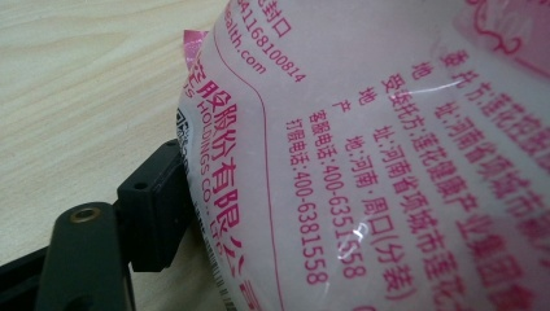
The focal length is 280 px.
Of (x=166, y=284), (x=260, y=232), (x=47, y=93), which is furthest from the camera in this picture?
(x=47, y=93)

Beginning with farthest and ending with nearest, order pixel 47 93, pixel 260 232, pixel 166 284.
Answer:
pixel 47 93 > pixel 166 284 > pixel 260 232

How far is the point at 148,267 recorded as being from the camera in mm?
72

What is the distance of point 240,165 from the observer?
64mm

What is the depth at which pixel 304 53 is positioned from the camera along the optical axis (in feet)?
0.21

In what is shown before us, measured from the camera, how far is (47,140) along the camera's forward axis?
104mm

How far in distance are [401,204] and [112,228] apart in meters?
0.06

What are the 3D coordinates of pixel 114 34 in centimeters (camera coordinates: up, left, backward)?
(5.9, 7.7, -13.5)

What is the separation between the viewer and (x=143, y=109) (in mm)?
117

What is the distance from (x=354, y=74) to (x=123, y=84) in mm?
104

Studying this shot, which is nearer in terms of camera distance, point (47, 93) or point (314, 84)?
point (314, 84)

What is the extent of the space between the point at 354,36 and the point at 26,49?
0.467 ft

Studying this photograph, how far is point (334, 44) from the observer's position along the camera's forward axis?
6.2 cm

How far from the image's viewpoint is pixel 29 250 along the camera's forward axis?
8.6 centimetres

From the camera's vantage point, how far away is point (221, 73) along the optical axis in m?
0.07

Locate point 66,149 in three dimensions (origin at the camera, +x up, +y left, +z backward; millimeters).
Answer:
(2, 77, -104)

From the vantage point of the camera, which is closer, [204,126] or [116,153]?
[204,126]

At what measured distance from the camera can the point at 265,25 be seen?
67 mm

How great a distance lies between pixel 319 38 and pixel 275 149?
2.7cm

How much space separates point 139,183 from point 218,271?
0.03m

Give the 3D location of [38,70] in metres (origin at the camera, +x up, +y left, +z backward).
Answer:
(0.036, 0.100, -0.118)

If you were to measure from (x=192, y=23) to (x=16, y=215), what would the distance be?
4.43 inches

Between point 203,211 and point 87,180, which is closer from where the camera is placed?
point 203,211
